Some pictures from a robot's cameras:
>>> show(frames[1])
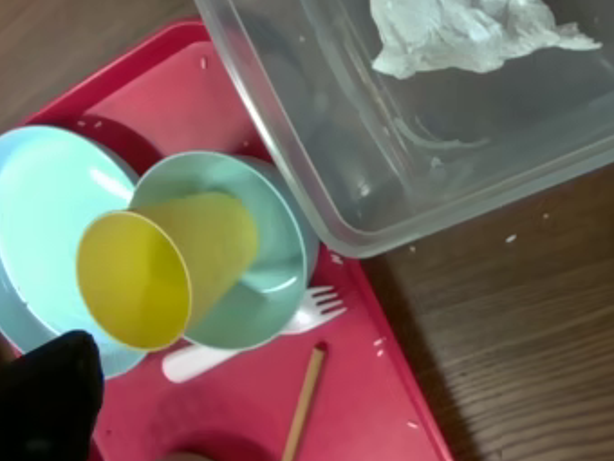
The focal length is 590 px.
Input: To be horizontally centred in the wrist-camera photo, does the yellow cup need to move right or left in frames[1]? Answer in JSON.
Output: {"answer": "right"}
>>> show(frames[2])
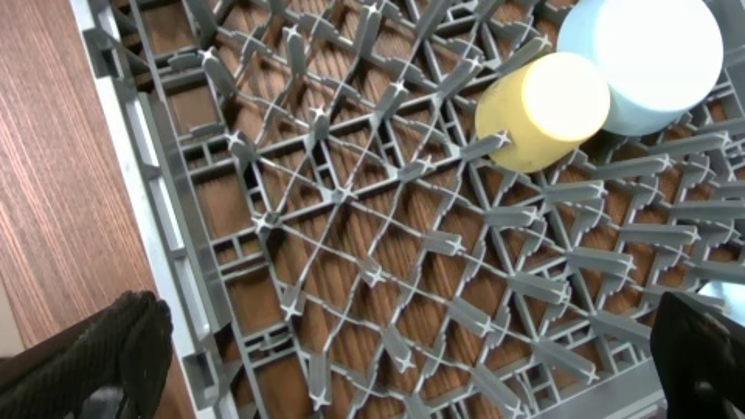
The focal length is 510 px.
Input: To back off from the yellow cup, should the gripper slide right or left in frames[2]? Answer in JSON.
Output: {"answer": "left"}
